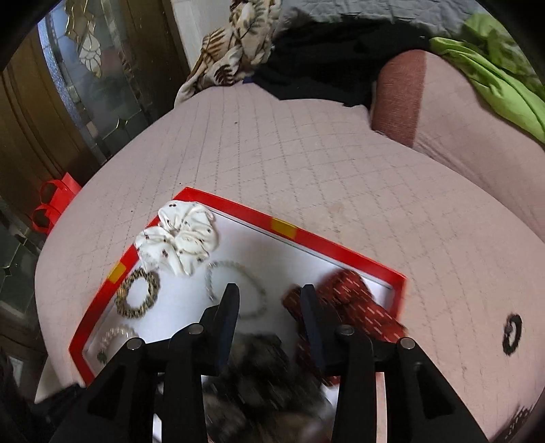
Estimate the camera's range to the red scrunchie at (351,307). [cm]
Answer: Looking through the camera, the red scrunchie at (351,307) is about 14.2 centimetres away.
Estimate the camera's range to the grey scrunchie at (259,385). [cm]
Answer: Looking through the camera, the grey scrunchie at (259,385) is about 10.5 centimetres away.
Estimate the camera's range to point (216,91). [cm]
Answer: Looking through the camera, point (216,91) is about 48.7 centimetres away.
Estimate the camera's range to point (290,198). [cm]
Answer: Looking through the camera, point (290,198) is about 25.4 centimetres away.
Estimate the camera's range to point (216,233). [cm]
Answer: Looking through the camera, point (216,233) is about 22.6 centimetres away.
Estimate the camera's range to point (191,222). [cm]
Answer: Looking through the camera, point (191,222) is about 20.3 centimetres away.
